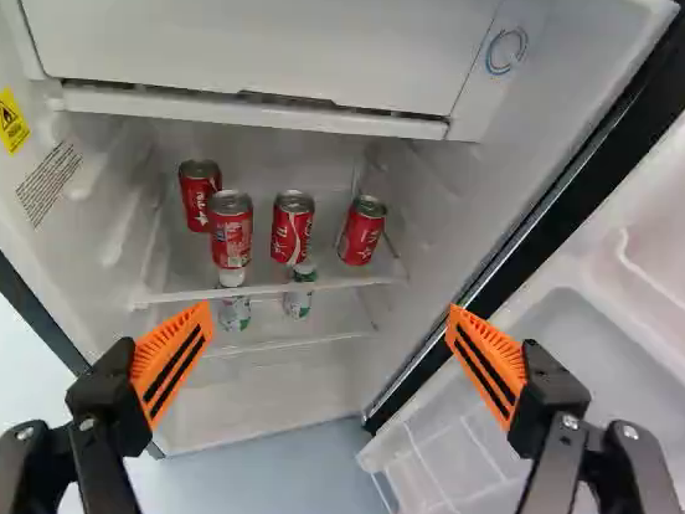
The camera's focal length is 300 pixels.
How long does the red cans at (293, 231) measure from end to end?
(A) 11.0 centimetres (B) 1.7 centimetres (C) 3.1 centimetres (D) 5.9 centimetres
(A) 11.0 centimetres
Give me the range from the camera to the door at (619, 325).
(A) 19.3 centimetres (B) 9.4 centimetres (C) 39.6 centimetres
(A) 19.3 centimetres
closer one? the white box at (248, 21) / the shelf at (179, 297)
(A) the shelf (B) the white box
(B) the white box
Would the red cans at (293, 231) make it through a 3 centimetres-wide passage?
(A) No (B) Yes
(A) No
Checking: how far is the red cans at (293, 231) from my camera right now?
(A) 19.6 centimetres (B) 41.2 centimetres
(B) 41.2 centimetres
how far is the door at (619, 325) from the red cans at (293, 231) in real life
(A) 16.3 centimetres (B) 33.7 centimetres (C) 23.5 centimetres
(B) 33.7 centimetres
